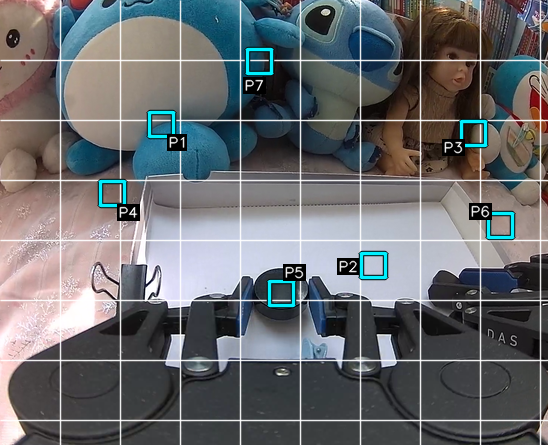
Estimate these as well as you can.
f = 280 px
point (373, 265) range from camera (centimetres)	20.7
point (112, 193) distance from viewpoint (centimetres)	22.2
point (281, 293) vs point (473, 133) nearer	point (281, 293)
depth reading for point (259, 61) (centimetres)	21.6
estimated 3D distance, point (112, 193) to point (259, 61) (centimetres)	17.7
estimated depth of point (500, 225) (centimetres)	27.2
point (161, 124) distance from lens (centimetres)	19.8
